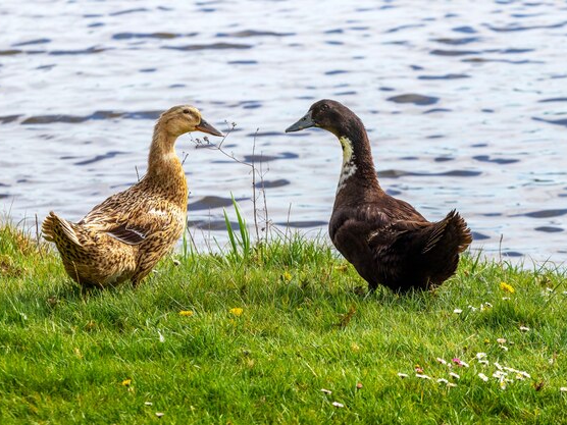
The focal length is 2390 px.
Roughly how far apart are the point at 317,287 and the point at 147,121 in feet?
52.8

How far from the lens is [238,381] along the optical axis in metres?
11.9

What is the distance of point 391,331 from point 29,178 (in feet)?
47.0

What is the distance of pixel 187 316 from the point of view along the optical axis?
13.7m

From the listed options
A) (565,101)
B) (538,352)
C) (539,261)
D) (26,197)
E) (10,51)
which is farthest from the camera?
(10,51)

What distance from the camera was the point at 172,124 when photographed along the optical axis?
56.3 feet

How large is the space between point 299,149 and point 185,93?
12.8 ft

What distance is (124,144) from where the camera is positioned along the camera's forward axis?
29493 millimetres

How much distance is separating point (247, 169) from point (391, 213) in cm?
1272

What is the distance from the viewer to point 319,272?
1638cm

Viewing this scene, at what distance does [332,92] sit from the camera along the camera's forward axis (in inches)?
1280

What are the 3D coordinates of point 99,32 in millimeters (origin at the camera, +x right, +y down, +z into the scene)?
(-3055, -2996, 39584)

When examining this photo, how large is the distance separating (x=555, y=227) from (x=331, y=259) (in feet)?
21.9

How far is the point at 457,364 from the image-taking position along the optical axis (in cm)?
1212

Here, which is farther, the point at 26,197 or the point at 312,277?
the point at 26,197

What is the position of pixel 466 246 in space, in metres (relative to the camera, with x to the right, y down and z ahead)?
(1.12, 0.21, 14.60)

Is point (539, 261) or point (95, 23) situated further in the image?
point (95, 23)

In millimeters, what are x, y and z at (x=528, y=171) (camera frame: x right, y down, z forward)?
(2774, -461, 26994)

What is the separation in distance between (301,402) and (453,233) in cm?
301

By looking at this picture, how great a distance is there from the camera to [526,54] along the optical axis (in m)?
35.4

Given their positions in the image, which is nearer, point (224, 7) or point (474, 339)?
point (474, 339)

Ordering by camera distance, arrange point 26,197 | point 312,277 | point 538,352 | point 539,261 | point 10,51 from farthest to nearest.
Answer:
1. point 10,51
2. point 26,197
3. point 539,261
4. point 312,277
5. point 538,352

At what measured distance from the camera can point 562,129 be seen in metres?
29.5
